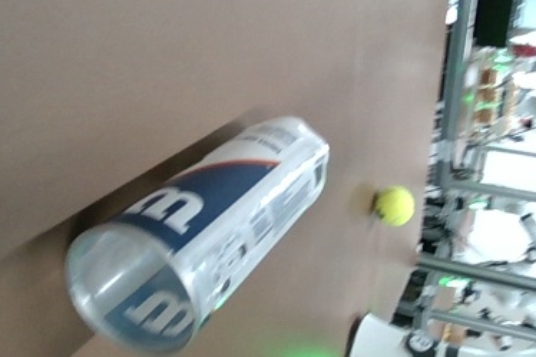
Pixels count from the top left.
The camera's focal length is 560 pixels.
Input: What gripper opening do I need for the can?
Output: 69 millimeters
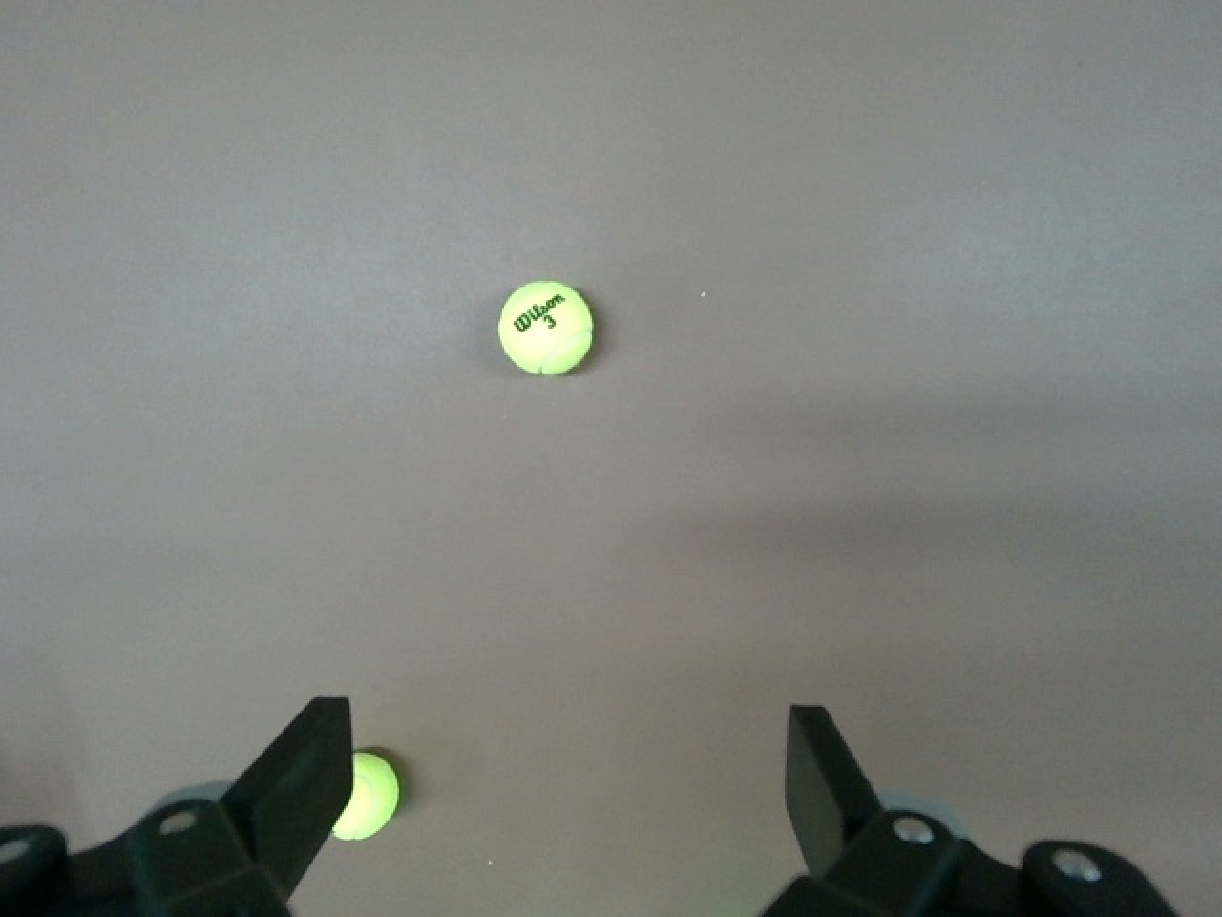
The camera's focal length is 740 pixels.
Input: What gripper opening do I need for the ball seen at column 545, row 329?
Output: 68 millimeters
